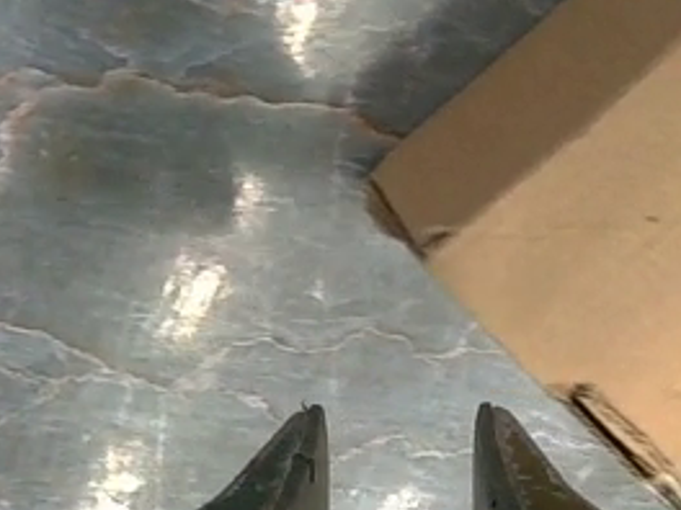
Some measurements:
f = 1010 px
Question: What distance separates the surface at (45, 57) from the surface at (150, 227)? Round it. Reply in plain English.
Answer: Estimated: 3 centimetres.

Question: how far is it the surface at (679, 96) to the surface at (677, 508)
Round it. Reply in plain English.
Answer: They're about 9 centimetres apart.

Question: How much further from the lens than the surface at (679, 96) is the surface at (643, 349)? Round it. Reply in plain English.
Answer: Looks like 2 centimetres.

